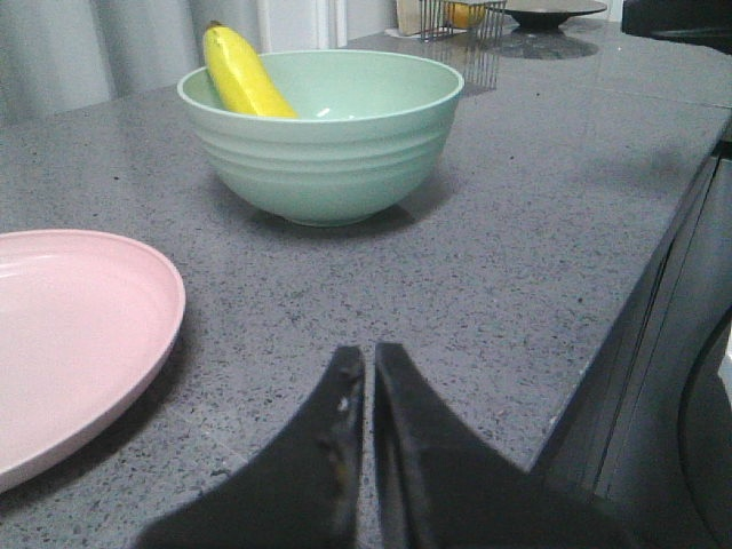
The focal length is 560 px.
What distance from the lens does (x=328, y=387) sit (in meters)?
0.093

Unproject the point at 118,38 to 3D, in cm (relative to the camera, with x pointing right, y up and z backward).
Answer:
(-30.7, 26.3, -70.3)

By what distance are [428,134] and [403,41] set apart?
2.376 ft

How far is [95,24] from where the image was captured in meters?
0.671

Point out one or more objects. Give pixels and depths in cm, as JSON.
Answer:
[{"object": "plate", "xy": [80, 332], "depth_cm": 29.8}]

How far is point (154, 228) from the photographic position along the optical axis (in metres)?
0.405

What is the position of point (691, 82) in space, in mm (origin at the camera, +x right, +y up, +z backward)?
(443, 230, -778)

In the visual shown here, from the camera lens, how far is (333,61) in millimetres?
481

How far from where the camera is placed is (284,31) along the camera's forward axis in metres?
0.903

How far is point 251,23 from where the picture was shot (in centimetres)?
85.2

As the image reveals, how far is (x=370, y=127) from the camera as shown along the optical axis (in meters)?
0.315

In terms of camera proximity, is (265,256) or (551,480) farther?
(265,256)

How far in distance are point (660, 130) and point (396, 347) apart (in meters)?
0.599

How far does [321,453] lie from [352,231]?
0.333 meters

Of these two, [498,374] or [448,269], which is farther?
[448,269]

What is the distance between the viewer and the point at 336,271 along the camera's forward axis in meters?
0.357

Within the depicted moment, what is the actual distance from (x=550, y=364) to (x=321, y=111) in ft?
0.986

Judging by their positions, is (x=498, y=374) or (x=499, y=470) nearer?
(x=499, y=470)
